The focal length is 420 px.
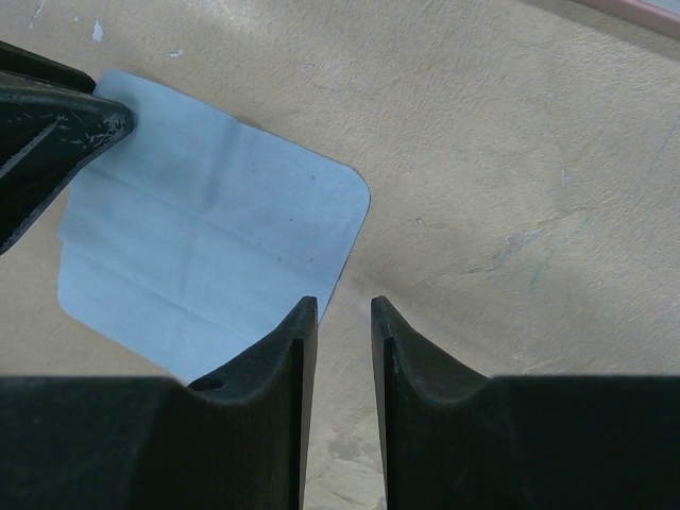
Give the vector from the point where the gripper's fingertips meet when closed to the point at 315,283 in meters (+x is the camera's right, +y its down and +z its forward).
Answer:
(-0.013, -0.006, 0.033)

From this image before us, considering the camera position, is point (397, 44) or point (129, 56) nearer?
point (397, 44)

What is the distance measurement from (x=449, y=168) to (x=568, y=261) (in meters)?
0.056

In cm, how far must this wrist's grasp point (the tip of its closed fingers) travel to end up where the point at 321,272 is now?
3.4

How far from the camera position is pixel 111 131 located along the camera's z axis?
165 mm

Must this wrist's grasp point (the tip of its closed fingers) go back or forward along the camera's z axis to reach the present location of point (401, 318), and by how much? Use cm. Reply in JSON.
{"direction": "back", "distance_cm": 2.9}

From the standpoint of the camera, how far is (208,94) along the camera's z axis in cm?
16.7

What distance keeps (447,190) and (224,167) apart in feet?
0.302

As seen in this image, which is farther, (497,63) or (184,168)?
(184,168)

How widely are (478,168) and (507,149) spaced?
1.1cm

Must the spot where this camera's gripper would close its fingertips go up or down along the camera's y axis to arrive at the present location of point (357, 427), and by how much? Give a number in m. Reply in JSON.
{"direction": "down", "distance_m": 0.065}

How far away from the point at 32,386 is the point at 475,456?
4.0 centimetres

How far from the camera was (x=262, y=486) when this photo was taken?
2.62 inches

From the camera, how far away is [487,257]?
160 millimetres

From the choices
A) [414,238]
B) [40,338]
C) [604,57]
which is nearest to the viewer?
[604,57]

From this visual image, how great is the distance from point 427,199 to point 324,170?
0.137 feet

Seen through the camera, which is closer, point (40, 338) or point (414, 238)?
point (414, 238)

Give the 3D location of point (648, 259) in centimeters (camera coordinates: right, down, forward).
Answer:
(10.7, 0.0, 14.6)

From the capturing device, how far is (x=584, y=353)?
16.3 cm

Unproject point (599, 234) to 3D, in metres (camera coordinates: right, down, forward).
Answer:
(0.090, -0.009, 0.148)

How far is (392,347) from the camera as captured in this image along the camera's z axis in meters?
0.096

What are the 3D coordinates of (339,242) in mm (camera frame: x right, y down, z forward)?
(-3, -7, 173)

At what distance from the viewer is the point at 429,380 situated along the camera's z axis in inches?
2.97

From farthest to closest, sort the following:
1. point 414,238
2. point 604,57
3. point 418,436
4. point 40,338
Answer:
point 40,338, point 414,238, point 604,57, point 418,436

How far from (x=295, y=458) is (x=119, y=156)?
0.532ft

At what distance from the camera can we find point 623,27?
0.127 meters

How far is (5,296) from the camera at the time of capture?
23.5 cm
